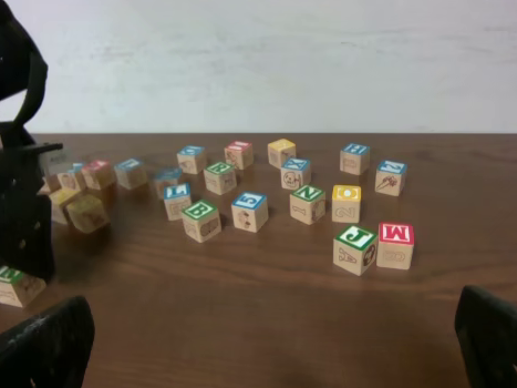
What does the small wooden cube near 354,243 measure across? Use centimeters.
It's about 4.2 centimeters across.

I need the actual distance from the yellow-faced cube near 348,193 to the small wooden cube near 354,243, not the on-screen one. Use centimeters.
That's roughly 8.3 centimeters.

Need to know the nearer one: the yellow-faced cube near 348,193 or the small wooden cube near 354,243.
Going with the small wooden cube.

